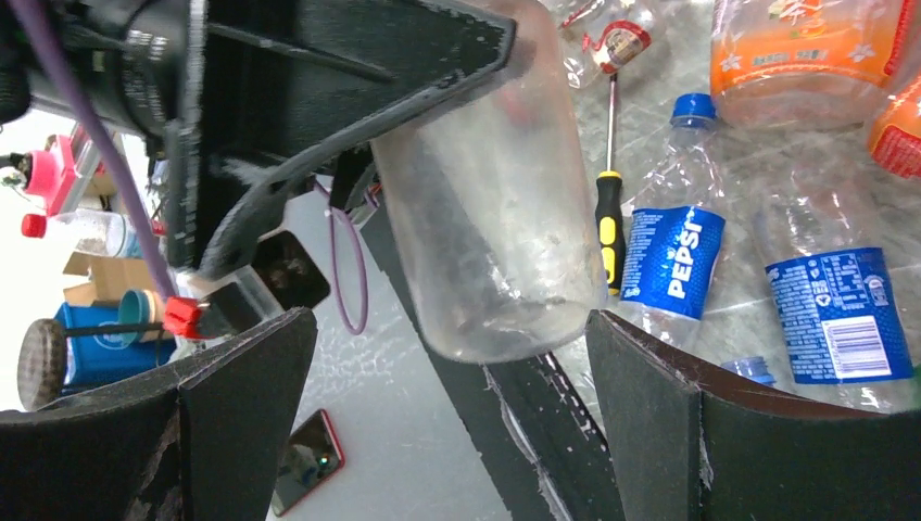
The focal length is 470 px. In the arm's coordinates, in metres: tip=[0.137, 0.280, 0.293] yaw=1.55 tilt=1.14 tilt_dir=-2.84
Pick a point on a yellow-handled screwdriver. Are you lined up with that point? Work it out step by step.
Yellow-handled screwdriver: pixel (608, 216)
Spot straight below the gripper: (457, 317)
Gap right in the image ~ -0.031 m (measured parallel to the ground, though from here the point appears right of the landing spot)
Gap up in the image ~ 0.090 m
Image right, in the arm's axes = (cos(yaw), sin(yaw)) = (cos(1.55), sin(1.55)) = (0.021, 1.000)
Image up, in the arm's axes = (-sin(yaw), cos(yaw)) = (-1.000, 0.021)
Move = gap right * image right + gap up * image up = -0.031 * (0.021, 1.000) + 0.090 * (-1.000, 0.021) = (-0.091, -0.029) m
Target = tip + move = (0.137, 0.280) + (-0.091, -0.029) = (0.046, 0.251) m
Distance to move = sqrt((-0.091)**2 + (-0.029)**2) = 0.096 m
Lined up (within 0.02 m)? 0.096 >= 0.02, so no
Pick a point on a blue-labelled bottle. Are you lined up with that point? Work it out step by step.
Blue-labelled bottle: pixel (817, 219)
Spot straight below the gripper: (457, 317)
Gap right in the image ~ 0.107 m
Gap up in the image ~ 0.066 m
Image right, in the arm's axes = (cos(yaw), sin(yaw)) = (cos(1.55), sin(1.55)) = (0.021, 1.000)
Image up, in the arm's axes = (-sin(yaw), cos(yaw)) = (-1.000, 0.021)
Move = gap right * image right + gap up * image up = 0.107 * (0.021, 1.000) + 0.066 * (-1.000, 0.021) = (-0.064, 0.108) m
Target = tip + move = (0.137, 0.280) + (-0.064, 0.108) = (0.073, 0.388) m
Distance to move = sqrt((-0.064)**2 + 0.108**2) = 0.126 m
Lined up (within 0.02 m)? 0.126 >= 0.02, so no
